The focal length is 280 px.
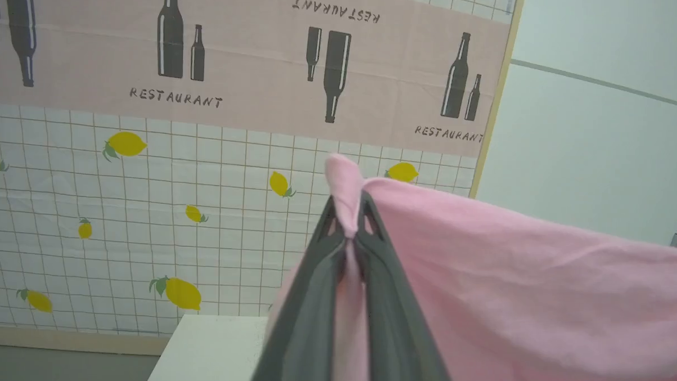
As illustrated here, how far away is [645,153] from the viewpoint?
0.898 m

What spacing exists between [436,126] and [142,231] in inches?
26.94

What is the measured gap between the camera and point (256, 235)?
2.057 ft

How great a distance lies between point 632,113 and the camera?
83.6cm

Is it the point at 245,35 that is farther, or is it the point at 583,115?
the point at 583,115

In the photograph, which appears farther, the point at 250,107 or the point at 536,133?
the point at 536,133

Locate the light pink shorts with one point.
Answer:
[515, 292]

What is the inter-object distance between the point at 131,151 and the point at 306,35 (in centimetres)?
41.6

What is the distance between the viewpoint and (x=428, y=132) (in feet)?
2.017

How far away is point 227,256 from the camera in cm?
63.3

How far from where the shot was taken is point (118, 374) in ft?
2.074

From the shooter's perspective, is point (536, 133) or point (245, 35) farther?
point (536, 133)

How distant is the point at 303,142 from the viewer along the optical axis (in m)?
0.581

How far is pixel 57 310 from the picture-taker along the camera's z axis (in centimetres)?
61.7

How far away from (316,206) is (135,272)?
43.4 centimetres

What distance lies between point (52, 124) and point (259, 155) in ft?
1.289

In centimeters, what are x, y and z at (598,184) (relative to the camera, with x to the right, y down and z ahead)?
(88.8, -1.8, 90.6)

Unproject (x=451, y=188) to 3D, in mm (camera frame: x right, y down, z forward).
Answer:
(268, -7, 657)
